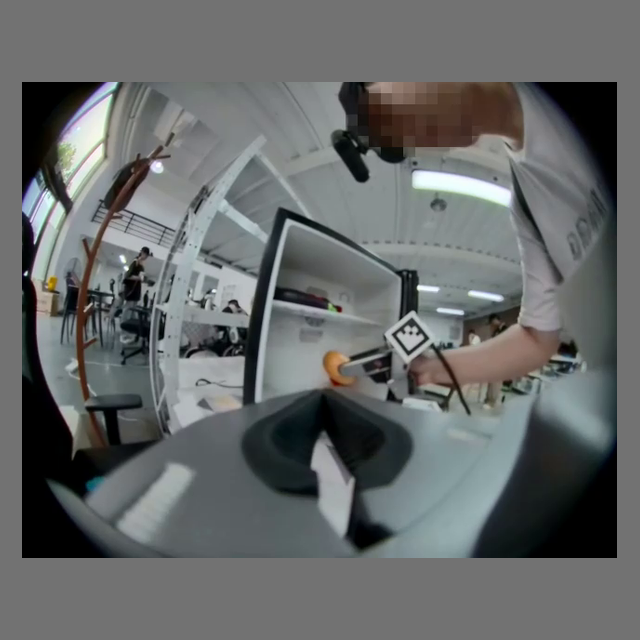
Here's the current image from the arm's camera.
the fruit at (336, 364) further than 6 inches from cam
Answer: Yes
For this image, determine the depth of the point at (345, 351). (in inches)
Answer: Approx. 22 inches
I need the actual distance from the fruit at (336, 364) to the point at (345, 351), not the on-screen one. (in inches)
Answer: Approx. 10 inches
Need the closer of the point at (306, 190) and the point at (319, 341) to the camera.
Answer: The point at (319, 341)
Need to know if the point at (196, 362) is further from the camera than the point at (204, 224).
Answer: Yes
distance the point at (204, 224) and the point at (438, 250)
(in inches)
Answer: Approx. 132 inches
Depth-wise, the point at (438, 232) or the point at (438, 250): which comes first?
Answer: The point at (438, 232)
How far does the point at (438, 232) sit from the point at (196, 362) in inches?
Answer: Approx. 139 inches
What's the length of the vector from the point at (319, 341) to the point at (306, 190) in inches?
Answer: Approx. 86 inches
